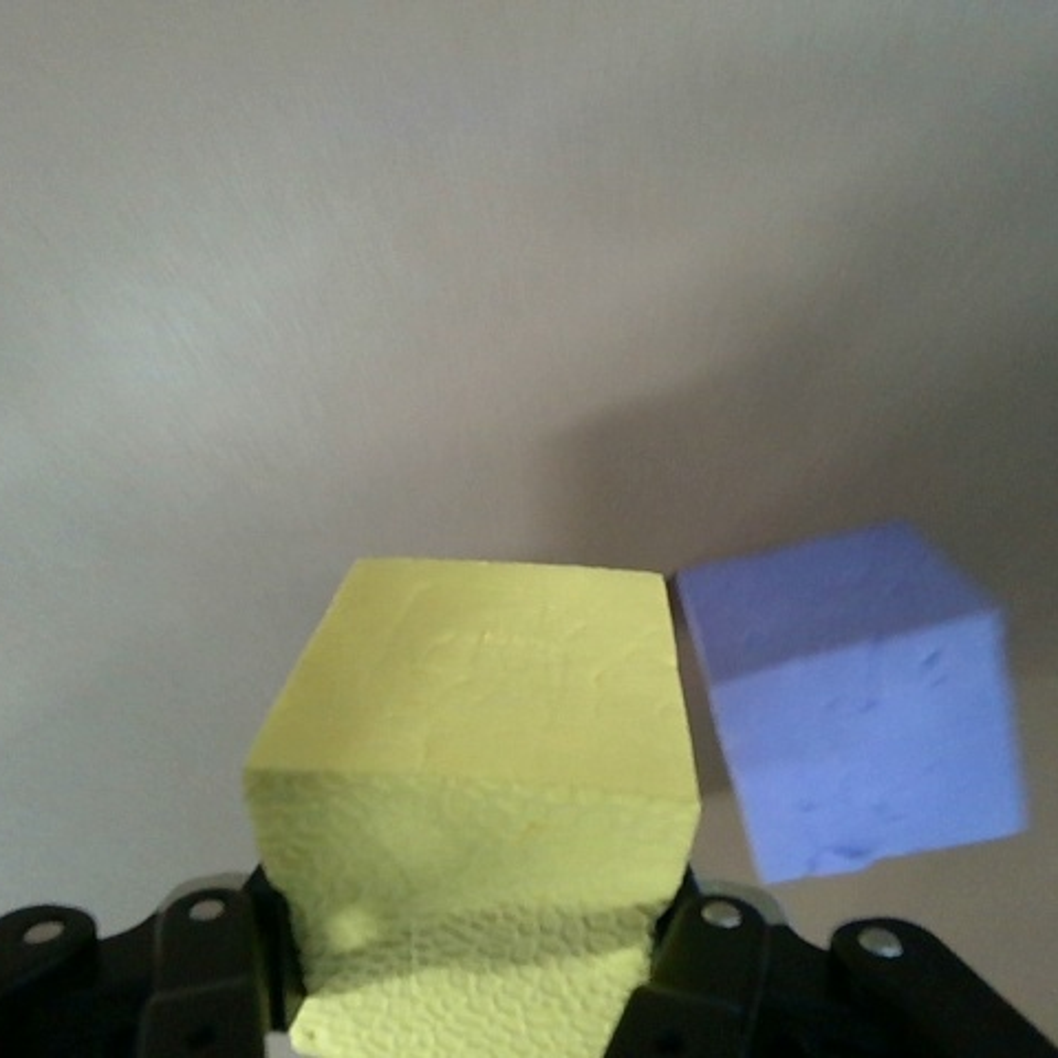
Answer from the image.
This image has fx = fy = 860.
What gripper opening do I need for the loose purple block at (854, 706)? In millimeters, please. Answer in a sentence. The real-world width of the loose purple block at (854, 706) is close to 63 mm.
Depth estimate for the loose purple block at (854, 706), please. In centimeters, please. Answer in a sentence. The distance between the lens and the loose purple block at (854, 706) is 18.5 cm.
